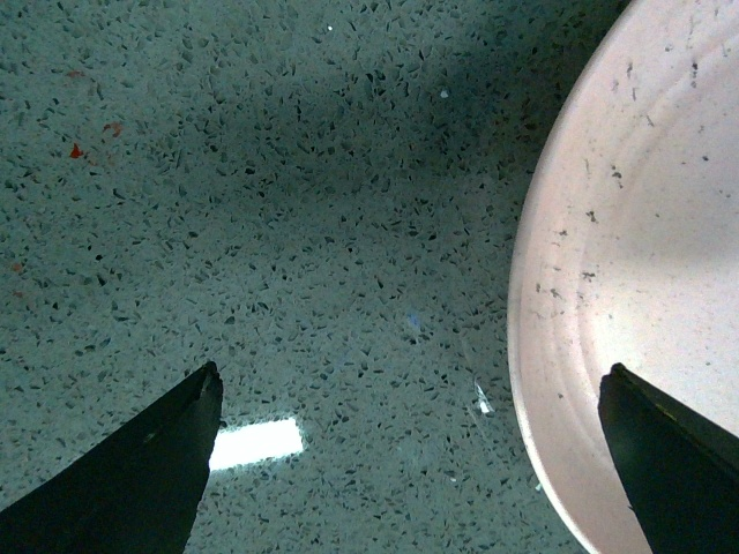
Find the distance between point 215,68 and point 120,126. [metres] 0.032 metres
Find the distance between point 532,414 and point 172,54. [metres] 0.140 metres
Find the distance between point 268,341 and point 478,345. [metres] 0.067 metres
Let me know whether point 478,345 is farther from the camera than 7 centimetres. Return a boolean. true
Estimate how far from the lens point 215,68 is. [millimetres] 129 millimetres
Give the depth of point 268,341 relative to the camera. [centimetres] 14.4 centimetres
